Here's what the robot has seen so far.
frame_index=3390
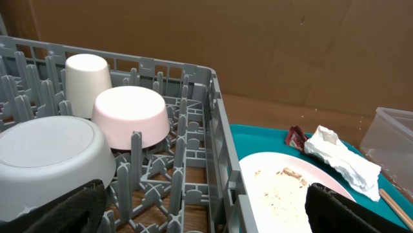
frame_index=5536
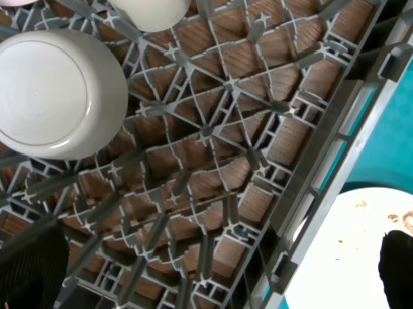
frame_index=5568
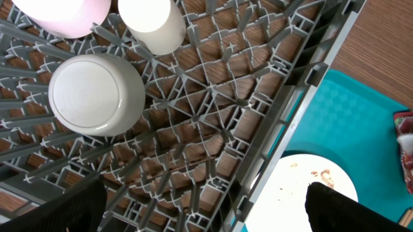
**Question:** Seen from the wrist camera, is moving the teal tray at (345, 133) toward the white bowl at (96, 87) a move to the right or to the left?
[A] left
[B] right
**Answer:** [A]

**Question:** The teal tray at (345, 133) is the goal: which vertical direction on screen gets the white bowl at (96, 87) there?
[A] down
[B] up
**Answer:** [A]

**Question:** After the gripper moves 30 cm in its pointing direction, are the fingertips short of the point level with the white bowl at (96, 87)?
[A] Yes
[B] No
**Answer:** [B]

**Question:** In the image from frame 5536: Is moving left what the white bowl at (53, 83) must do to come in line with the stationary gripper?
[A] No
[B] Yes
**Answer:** [A]

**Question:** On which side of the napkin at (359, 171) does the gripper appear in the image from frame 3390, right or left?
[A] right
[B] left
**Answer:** [B]

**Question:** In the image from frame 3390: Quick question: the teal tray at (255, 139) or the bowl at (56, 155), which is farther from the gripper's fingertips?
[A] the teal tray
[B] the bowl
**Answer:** [A]

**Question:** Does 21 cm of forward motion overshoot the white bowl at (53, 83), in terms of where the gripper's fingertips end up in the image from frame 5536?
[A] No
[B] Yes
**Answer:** [B]

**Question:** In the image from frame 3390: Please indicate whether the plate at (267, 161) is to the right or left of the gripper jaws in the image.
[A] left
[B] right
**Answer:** [B]

